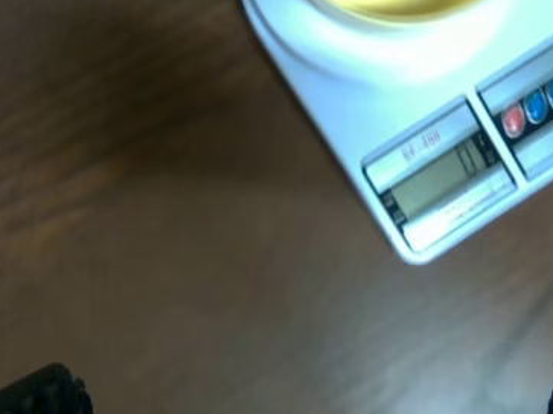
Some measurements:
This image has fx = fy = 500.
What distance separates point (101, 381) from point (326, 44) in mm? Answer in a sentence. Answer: My estimate is 212 mm.
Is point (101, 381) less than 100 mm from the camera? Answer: No.
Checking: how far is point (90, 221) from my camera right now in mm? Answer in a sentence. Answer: Point (90, 221) sits about 280 mm away.
